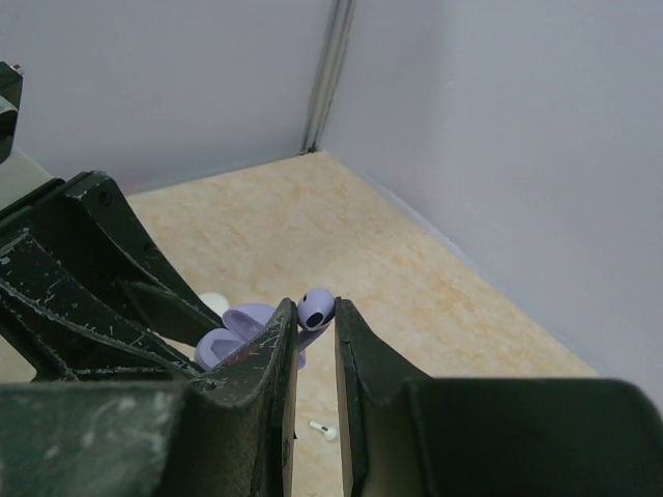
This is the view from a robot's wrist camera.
Operator: The surface at (412,87) and the surface at (605,261): which one is nearer to the camera?
Robot: the surface at (605,261)
Operator: Quick one: the surface at (289,33) nearer the lens than the surface at (638,245)?
Robot: no
Operator: I need the actual distance from the surface at (588,249) to the surface at (412,87), not the on-screen one. (in centimeters)
Robot: 39.8 centimeters
Operator: Please report the distance between the lens and the surface at (257,471). (in centimeters)
Robot: 6.1 centimeters
Operator: What distance separates the surface at (588,249) from the camera, in centimeters?
Robot: 59.5 centimeters
